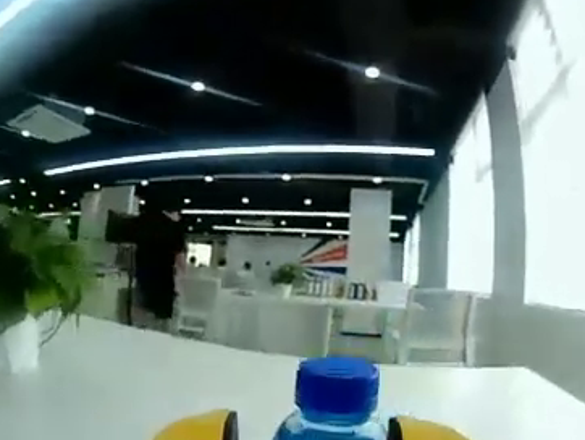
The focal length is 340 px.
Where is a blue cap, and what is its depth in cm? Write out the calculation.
Pixel: (335, 385)
Edge pixels: (295, 383), (378, 389)
Apparent size = √((378 - 295)² + (389 - 383)²) = 83 px
True size ≈ 3.7 cm
Depth = focal length × true size / apparent size = 340 × 3.7 / 83 = 15.2 cm
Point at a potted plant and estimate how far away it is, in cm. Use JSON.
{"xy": [47, 277], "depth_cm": 46.8}
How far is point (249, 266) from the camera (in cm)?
485.2
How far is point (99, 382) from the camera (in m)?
0.555
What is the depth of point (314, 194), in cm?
500.2
